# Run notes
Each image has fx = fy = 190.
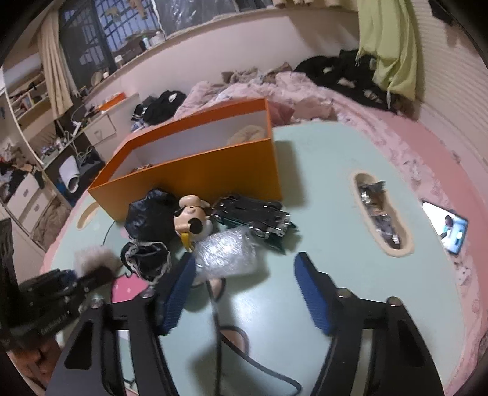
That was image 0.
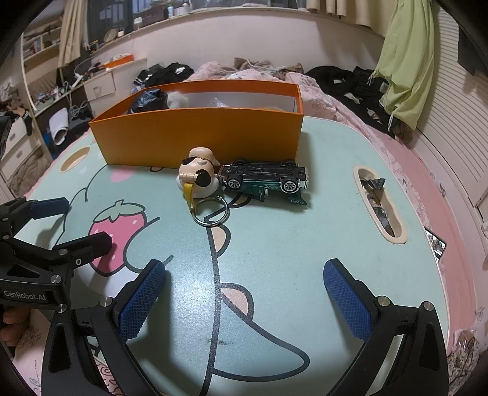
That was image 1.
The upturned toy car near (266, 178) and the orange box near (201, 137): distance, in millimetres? 70 millimeters or so.
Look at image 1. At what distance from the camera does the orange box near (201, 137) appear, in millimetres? It's roughly 161 millimeters from the lens.
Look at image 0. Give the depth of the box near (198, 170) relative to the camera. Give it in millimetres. 179 millimeters from the camera.
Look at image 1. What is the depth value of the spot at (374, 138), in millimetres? Somewhere near 507 millimeters.
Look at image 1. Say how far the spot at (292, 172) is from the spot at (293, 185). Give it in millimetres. Around 11 millimeters.
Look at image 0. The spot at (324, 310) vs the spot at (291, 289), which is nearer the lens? The spot at (324, 310) is the nearer one.
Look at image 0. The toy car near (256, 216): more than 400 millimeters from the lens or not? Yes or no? No
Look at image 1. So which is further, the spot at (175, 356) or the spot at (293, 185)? Farther: the spot at (293, 185)
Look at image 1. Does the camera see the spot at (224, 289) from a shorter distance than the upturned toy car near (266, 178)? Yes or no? Yes
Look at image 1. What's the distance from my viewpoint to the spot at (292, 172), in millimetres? It's 147 millimeters away.
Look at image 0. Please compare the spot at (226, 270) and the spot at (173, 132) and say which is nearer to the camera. The spot at (226, 270) is closer.
